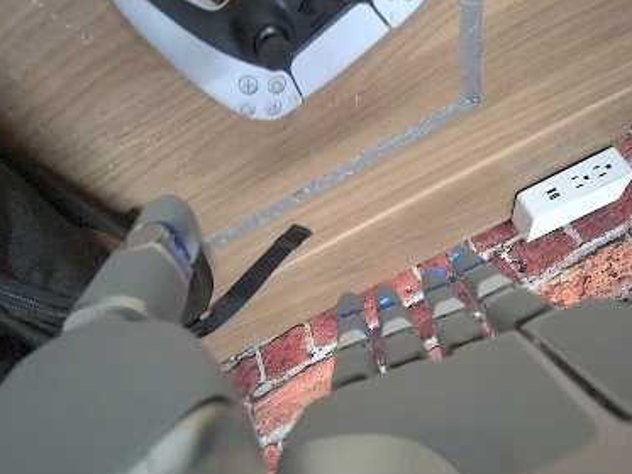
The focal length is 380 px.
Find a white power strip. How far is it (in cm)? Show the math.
Location: (573, 193)
Endpoints: (561, 172), (583, 216)
Span in the image = sqrt((583 - 561)^2 + (216 - 172)^2) = 49 px
Physical span: about 7.1 cm
Depth = focal length * physical span / span in the image = 380 * 7.1 / 49 = 55.1 cm
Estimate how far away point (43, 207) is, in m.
0.21
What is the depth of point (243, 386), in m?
0.63
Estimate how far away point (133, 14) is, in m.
0.19
